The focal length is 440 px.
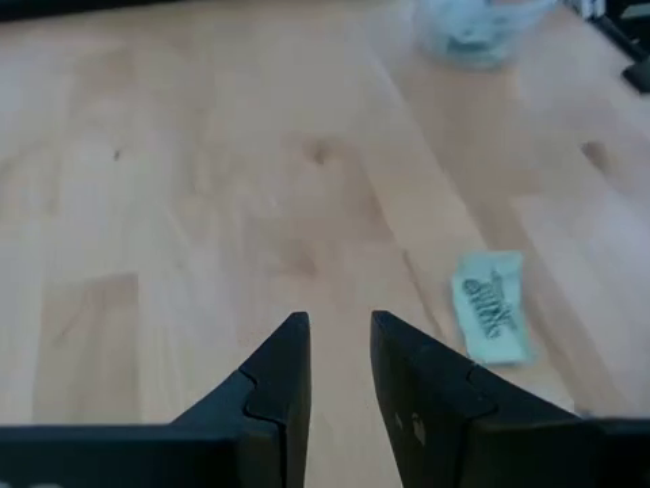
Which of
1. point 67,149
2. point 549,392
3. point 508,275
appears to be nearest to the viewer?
point 549,392

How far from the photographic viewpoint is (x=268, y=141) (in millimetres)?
285

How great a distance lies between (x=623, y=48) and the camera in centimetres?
35.9

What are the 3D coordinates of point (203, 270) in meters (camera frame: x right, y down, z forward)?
(-0.064, 0.014, 0.227)

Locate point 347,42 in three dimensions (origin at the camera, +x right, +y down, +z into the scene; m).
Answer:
(0.017, -0.162, 0.355)

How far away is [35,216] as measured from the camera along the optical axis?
0.243m

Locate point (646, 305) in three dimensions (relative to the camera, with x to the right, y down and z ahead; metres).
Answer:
(0.157, 0.030, 0.224)

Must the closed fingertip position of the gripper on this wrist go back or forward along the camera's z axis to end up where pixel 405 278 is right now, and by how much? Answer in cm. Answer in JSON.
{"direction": "forward", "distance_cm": 11.9}

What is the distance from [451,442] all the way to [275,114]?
270 millimetres

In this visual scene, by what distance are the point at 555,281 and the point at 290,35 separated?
271 mm

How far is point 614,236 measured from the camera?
0.248 meters

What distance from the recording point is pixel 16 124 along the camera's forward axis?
0.288m

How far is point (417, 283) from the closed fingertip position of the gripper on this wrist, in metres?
0.125

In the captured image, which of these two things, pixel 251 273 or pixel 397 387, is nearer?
pixel 397 387

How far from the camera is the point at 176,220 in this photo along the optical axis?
0.807ft

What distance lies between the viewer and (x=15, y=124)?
0.945 feet

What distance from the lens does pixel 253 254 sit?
234 mm

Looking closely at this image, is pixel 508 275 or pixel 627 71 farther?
pixel 627 71

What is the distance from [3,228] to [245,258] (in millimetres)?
143

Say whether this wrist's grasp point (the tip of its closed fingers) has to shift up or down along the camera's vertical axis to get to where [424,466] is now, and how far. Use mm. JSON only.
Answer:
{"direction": "down", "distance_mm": 17}

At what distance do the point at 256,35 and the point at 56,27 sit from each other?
0.569 feet

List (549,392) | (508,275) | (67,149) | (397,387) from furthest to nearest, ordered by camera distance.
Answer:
(67,149) → (508,275) → (549,392) → (397,387)

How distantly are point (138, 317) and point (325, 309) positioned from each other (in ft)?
0.303

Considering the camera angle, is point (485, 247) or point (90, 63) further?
point (90, 63)

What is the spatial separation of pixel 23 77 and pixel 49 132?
0.244 feet

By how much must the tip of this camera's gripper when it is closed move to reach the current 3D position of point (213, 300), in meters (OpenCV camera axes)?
(-0.059, 0.008, 0.107)

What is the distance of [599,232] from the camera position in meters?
0.250
